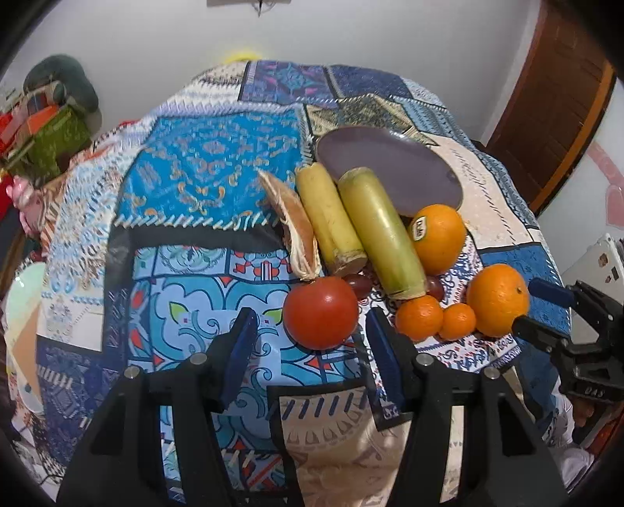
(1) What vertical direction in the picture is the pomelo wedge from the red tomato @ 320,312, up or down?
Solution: Up
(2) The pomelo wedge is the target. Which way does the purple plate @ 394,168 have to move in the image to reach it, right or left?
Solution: Left
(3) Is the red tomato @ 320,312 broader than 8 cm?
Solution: No
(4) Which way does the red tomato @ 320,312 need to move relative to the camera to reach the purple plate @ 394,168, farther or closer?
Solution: Farther
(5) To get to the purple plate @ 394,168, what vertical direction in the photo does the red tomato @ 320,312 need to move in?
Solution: Up
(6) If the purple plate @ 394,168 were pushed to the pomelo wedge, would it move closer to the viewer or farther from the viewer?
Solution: Closer
